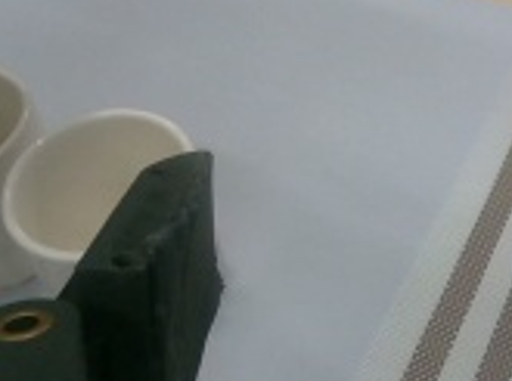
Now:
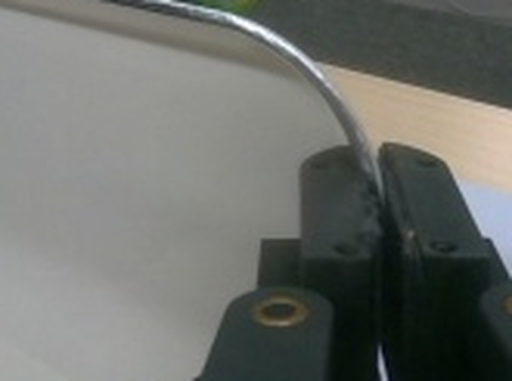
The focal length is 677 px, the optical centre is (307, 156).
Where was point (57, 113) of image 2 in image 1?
out of view
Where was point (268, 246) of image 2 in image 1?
on the gripper
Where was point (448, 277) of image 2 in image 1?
on the gripper
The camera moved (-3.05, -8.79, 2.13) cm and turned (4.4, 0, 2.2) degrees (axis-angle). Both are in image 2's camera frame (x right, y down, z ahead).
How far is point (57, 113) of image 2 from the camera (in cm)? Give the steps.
Same point in image 1: out of view, so can't triangulate
Depth ≈ 15.7 cm
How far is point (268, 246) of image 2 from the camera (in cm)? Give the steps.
Same point in image 1: it moves with the camera, so can't triangulate
Depth ≈ 8.6 cm
